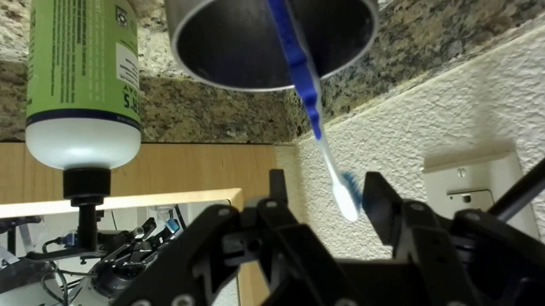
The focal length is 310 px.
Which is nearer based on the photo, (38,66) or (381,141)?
(38,66)

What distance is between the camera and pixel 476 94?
0.23m

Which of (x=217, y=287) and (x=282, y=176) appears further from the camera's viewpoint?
(x=282, y=176)

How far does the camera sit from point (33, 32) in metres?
0.20

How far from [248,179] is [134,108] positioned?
0.651 ft

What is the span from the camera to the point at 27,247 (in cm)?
143.2

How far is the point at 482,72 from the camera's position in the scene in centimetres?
23.2

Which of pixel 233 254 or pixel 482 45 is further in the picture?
pixel 482 45

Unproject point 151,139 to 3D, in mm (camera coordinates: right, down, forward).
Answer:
(-133, -17, 345)

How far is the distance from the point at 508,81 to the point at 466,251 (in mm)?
161

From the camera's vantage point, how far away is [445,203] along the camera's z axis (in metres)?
0.25

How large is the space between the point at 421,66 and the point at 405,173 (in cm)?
9.5

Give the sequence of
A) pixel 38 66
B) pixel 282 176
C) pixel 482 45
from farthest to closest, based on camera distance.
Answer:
pixel 482 45
pixel 38 66
pixel 282 176

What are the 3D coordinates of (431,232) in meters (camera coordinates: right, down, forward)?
(0.052, 0.025, 0.102)

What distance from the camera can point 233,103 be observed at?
1.333ft

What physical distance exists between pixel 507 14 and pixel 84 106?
27.6 centimetres

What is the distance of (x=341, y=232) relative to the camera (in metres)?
0.37

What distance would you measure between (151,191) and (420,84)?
28.6 cm

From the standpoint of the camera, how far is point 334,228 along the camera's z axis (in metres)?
0.38

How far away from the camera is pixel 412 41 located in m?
0.27

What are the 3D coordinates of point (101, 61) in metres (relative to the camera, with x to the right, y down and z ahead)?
(-0.107, -0.059, 0.197)

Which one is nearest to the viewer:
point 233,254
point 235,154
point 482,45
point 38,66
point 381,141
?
point 233,254

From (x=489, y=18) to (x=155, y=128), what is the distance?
1.044ft
